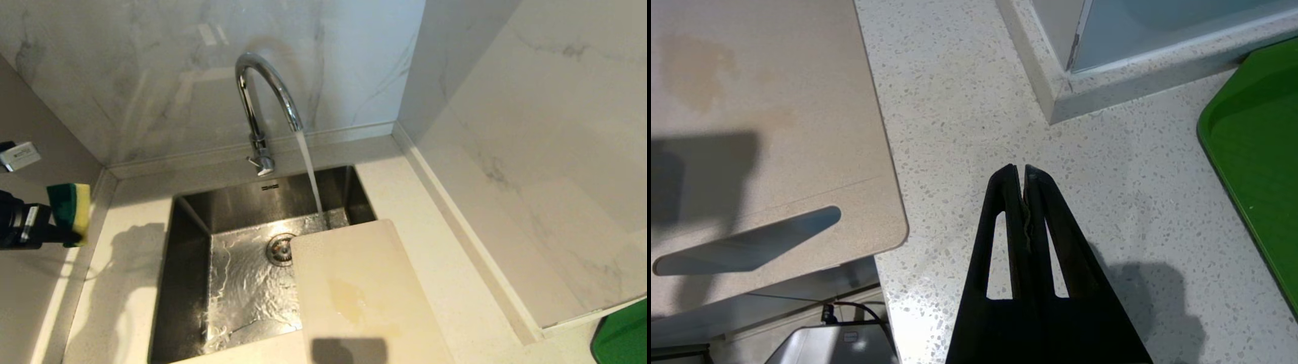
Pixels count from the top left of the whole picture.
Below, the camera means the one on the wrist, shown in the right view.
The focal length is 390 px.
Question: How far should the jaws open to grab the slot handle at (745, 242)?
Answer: Width-wise, the slot handle at (745, 242) comes in at 3.2 cm.

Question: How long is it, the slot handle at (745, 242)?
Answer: The object referred to as the slot handle at (745, 242) is roughly 13.9 cm long.

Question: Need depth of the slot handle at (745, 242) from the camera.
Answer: By my estimate, the slot handle at (745, 242) is 32.0 cm from the camera.

